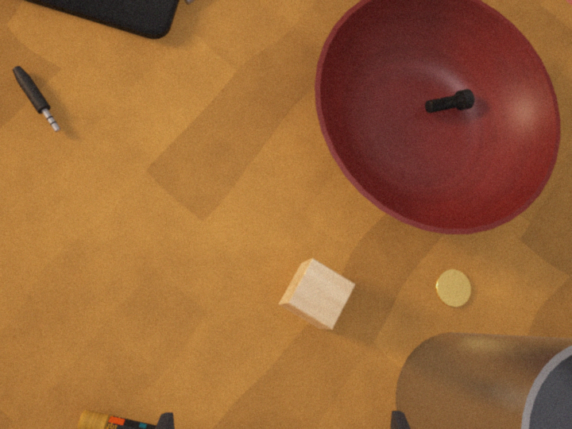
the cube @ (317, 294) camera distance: 25.3 cm
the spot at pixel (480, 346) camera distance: 23.2 cm
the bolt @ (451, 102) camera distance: 30.6 cm
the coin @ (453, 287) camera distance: 29.5 cm
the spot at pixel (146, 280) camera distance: 26.3 cm
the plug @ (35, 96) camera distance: 26.3 cm
